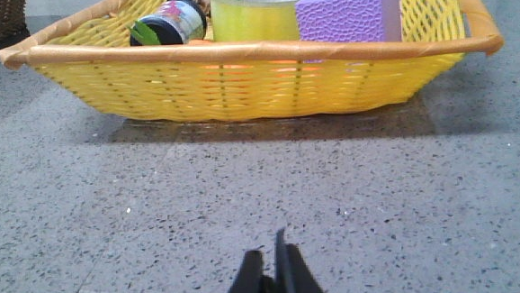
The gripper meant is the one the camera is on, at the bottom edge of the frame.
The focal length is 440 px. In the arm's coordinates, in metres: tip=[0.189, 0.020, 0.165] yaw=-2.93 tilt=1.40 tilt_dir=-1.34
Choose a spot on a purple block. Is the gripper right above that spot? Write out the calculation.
Purple block: at (355, 11)
Going straight down, the gripper lands: below the picture
Offset right in the picture ≈ 0.056 m
Offset up in the picture ≈ 0.206 m
Picture right, in the arm's axes = (cos(yaw), sin(yaw)) = (cos(-2.93), sin(-2.93)) = (-0.978, -0.210)
Picture up, in the arm's axes = (-sin(yaw), cos(yaw)) = (0.210, -0.978)
Move = offset right * picture right + offset up * picture up = 0.056 * (-0.978, -0.210) + 0.206 * (0.210, -0.978) = (-0.012, -0.213) m
Target = tip + move = (0.189, 0.020) + (-0.012, -0.213) = (0.177, -0.193) m
Distance to move = sqrt((-0.012)^2 + (-0.213)^2) = 0.213 m
Lined up (within 0.02 m)? 0.213 >= 0.02, so no
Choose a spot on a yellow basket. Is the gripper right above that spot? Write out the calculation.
Yellow basket: at (268, 78)
Going straight down, the gripper lands: below the picture
Offset right in the picture ≈ -0.002 m
Offset up in the picture ≈ 0.168 m
Picture right, in the arm's axes = (cos(yaw), sin(yaw)) = (cos(-2.93), sin(-2.93)) = (-0.978, -0.210)
Picture up, in the arm's axes = (-sin(yaw), cos(yaw)) = (0.210, -0.978)
Move = offset right * picture right + offset up * picture up = -0.002 * (-0.978, -0.210) + 0.168 * (0.210, -0.978) = (0.037, -0.164) m
Target = tip + move = (0.189, 0.020) + (0.037, -0.164) = (0.226, -0.144) m
Distance to move = sqrt(0.037^2 + (-0.164)^2) = 0.168 m
Lined up (within 0.02 m)? 0.168 >= 0.02, so no
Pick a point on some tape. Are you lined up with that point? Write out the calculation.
Tape: at (252, 11)
Going straight down, the gripper lands: below the picture
Offset right in the picture ≈ -0.012 m
Offset up in the picture ≈ 0.277 m
Picture right, in the arm's axes = (cos(yaw), sin(yaw)) = (cos(-2.93), sin(-2.93)) = (-0.978, -0.210)
Picture up, in the arm's axes = (-sin(yaw), cos(yaw)) = (0.210, -0.978)
Move = offset right * picture right + offset up * picture up = -0.012 * (-0.978, -0.210) + 0.277 * (0.210, -0.978) = (0.070, -0.268) m
Target = tip + move = (0.189, 0.020) + (0.070, -0.268) = (0.259, -0.248) m
Distance to move = sqrt(0.070^2 + (-0.268)^2) = 0.277 m
Lined up (within 0.02 m)? 0.277 >= 0.02, so no
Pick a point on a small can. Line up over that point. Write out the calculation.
Small can: at (178, 22)
Going straight down, the gripper lands: below the picture
Offset right in the picture ≈ -0.076 m
Offset up in the picture ≈ 0.295 m
Picture right, in the arm's axes = (cos(yaw), sin(yaw)) = (cos(-2.93), sin(-2.93)) = (-0.978, -0.210)
Picture up, in the arm's axes = (-sin(yaw), cos(yaw)) = (0.210, -0.978)
Move = offset right * picture right + offset up * picture up = -0.076 * (-0.978, -0.210) + 0.295 * (0.210, -0.978) = (0.136, -0.273) m
Target = tip + move = (0.189, 0.020) + (0.136, -0.273) = (0.325, -0.253) m
Distance to move = sqrt(0.136^2 + (-0.273)^2) = 0.305 m
Lined up before the move (within 0.02 m)? 0.305 >= 0.02, so no
